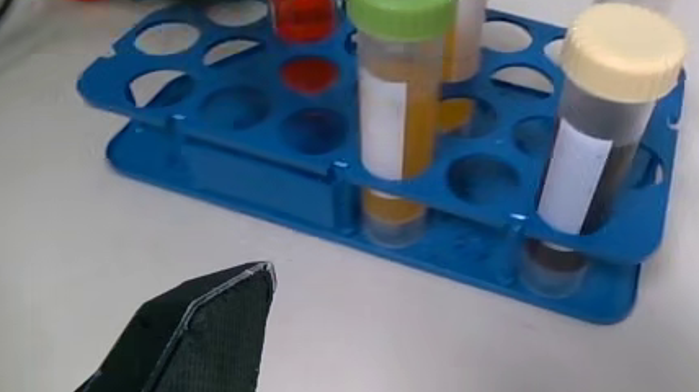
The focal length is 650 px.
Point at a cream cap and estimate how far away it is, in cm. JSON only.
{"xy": [621, 49], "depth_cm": 18.3}
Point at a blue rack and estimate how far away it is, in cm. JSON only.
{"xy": [226, 138], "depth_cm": 24.9}
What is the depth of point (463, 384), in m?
0.239
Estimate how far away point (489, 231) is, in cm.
28.1
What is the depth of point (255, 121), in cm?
26.9
